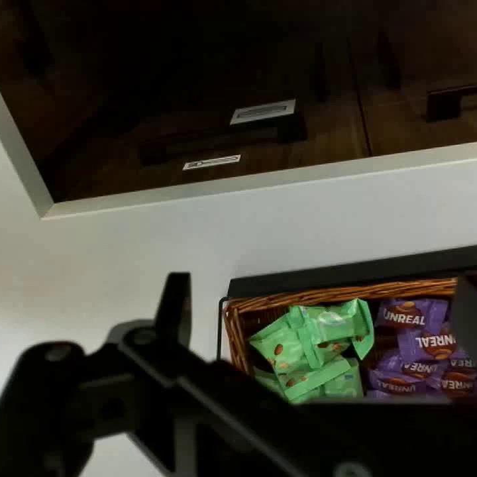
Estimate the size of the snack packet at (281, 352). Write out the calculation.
True size ≈ 6.1 cm
Opposite edges: (266, 327), (293, 370)
Apparent size = √((293 − 266)² + (370 − 327)²) = 51 px
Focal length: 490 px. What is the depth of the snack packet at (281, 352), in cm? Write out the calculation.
Distance = focal length × true size / apparent size = 490 × 6.1 / 51 = 58.6 cm
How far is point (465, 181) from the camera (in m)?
0.474
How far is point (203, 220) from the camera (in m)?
0.545
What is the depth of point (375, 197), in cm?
49.8
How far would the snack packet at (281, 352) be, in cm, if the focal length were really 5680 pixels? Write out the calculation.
Distance = focal length × true size / apparent size = 5680 × 6.1 / 51 = 679.4 cm
